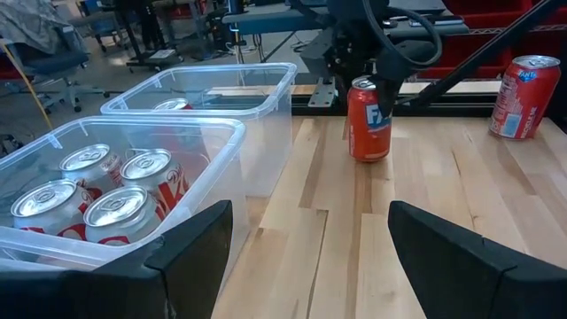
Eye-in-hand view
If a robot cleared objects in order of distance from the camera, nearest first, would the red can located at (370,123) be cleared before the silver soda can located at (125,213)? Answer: no
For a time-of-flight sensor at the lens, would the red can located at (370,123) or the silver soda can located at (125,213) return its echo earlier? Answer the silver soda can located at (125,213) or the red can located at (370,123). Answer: the silver soda can
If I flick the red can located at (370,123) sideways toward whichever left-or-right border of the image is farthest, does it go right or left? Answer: left
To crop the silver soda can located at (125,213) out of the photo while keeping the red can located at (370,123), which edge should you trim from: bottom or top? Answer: bottom
